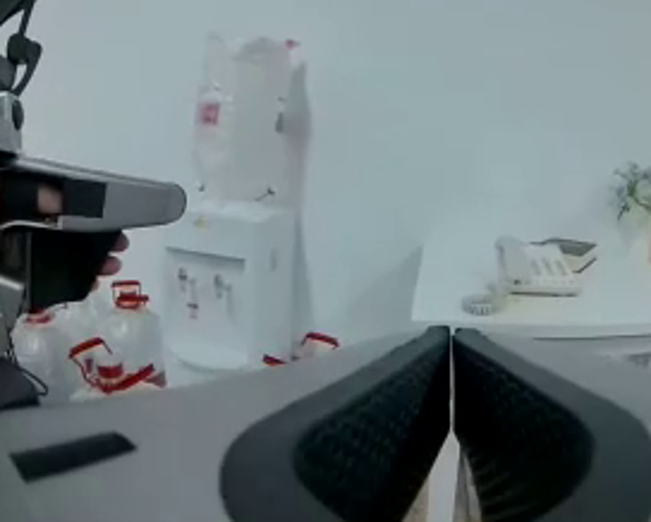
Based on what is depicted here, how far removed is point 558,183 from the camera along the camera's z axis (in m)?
0.941

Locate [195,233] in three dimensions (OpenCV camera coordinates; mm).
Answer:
(-336, -61, 973)

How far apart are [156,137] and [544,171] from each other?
1371 mm

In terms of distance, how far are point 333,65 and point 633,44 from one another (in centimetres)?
103.4

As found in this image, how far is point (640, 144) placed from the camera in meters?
0.824

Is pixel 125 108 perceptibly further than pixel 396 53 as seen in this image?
Yes

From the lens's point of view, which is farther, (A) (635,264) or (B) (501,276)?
(A) (635,264)

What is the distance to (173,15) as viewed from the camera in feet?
3.975

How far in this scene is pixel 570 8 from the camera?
78.6 centimetres

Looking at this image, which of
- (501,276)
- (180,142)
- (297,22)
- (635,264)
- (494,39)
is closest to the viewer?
(501,276)

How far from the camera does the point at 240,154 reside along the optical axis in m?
0.993

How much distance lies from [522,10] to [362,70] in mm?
574

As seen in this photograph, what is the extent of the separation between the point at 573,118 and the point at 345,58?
30.37 inches

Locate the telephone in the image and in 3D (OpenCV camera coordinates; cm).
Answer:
(537,266), at (42.9, 3.1, 67.4)

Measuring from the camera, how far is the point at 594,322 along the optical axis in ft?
1.604

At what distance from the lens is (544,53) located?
2.808 ft

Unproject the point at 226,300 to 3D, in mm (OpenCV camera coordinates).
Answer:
(-260, 106, 1014)

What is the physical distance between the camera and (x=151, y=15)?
48.84 inches
